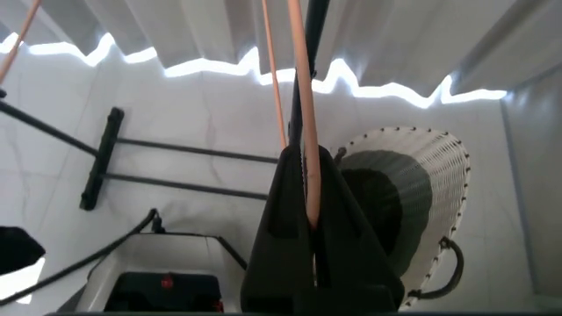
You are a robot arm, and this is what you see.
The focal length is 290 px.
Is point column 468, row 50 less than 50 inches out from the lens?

yes

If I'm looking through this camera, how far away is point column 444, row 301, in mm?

979 millimetres

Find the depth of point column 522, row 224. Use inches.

41.0 inches

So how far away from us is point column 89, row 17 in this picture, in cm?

104.8 centimetres

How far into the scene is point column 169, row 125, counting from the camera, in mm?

1130 millimetres

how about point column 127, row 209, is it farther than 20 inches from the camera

yes

